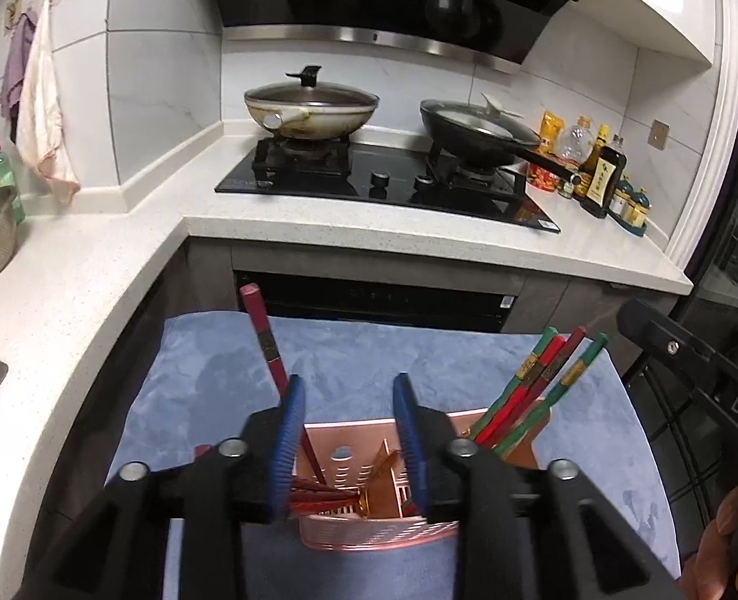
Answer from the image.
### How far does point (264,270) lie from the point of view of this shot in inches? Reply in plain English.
Somewhere near 24.7in.

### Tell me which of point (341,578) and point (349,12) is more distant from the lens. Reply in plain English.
Point (349,12).

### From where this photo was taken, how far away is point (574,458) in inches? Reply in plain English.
Around 13.3in.

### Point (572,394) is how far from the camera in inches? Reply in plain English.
About 16.3in.

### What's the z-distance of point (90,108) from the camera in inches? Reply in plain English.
14.9in, roughly.

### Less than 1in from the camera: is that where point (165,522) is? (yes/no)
No.

